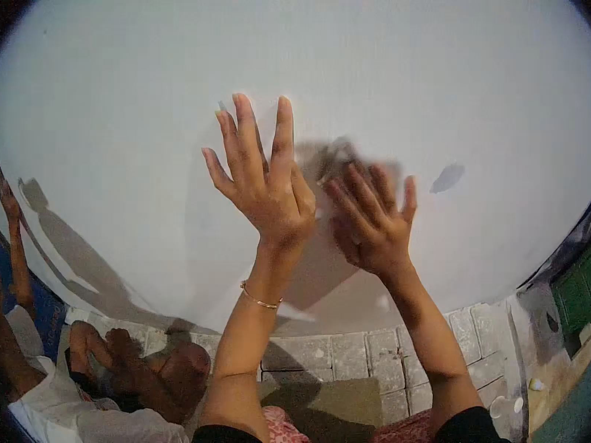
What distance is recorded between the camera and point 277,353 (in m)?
0.604

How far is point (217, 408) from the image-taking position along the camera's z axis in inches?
8.58

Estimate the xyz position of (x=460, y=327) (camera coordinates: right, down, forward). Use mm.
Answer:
(579, 376, 579)

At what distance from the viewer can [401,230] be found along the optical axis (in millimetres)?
253

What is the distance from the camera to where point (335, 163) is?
216 millimetres

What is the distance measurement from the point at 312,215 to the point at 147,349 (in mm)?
815

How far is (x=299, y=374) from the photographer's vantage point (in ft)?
1.841

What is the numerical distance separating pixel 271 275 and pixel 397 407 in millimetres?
616

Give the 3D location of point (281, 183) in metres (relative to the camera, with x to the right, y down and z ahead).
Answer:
(-0.012, -0.033, 0.192)

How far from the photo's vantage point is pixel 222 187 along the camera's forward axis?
0.215 meters

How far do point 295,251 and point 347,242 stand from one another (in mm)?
65

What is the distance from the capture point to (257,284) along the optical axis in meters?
0.259

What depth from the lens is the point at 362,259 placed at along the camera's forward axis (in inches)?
10.66

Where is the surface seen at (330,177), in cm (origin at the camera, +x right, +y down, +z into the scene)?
(3.5, -4.4, 22.6)

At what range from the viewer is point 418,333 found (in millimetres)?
261

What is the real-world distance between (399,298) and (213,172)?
0.906 feet

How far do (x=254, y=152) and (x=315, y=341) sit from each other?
622 millimetres
